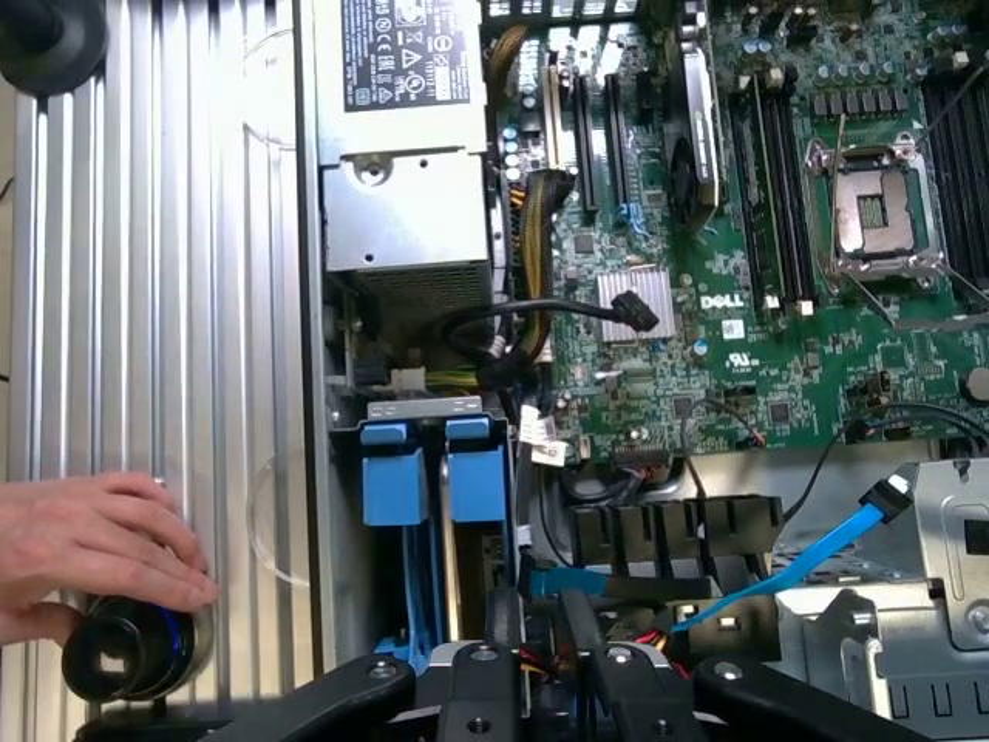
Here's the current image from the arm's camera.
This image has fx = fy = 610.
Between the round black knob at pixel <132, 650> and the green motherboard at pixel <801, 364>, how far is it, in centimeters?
approx 43 centimeters
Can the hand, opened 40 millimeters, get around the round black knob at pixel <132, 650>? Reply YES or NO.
NO
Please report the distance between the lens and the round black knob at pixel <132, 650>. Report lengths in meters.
Somewhere near 0.34 meters.
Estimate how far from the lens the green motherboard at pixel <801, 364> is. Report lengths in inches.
15 inches, roughly.
